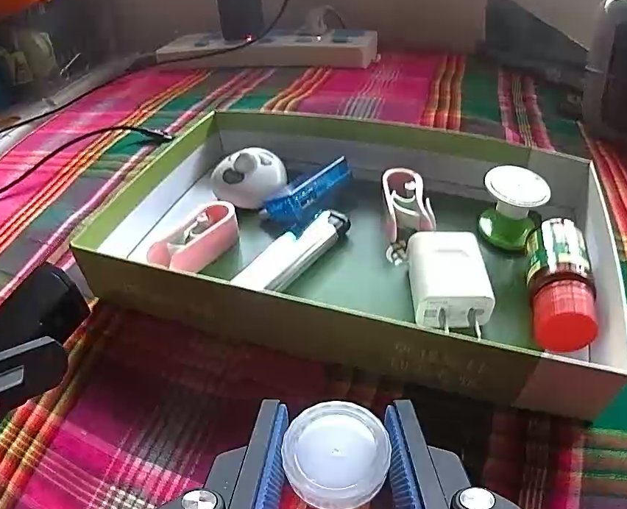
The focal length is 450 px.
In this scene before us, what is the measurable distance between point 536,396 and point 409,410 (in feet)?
0.239

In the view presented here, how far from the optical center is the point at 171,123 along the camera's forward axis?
371mm

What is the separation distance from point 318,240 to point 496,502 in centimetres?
16.0

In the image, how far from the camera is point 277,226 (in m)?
0.244

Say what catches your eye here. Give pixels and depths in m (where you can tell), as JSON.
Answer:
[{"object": "red-capped bottle", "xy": [563, 286], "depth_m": 0.164}, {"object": "green spool", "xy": [515, 209], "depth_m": 0.208}, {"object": "box", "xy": [305, 323], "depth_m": 0.164}, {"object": "white tube", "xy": [294, 253], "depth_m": 0.211}, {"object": "clear round lid", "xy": [336, 457]}, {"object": "white charger", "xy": [449, 279], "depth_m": 0.180}]

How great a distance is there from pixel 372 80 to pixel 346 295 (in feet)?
0.942

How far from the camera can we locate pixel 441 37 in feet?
1.612

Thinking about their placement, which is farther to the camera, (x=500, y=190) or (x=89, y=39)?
(x=89, y=39)

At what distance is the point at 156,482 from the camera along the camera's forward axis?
0.144 metres

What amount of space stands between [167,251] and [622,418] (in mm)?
222

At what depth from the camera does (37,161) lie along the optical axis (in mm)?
354

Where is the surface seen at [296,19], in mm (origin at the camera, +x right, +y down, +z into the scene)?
(-25, -306, 532)

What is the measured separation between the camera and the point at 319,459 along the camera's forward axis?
102mm

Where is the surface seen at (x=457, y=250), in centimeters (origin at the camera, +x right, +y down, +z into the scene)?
(6.3, -0.2, 19.2)

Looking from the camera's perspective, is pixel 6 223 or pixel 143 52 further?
pixel 143 52

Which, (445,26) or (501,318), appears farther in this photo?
(445,26)

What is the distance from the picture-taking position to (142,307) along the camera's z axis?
20.1cm

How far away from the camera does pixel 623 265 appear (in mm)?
211
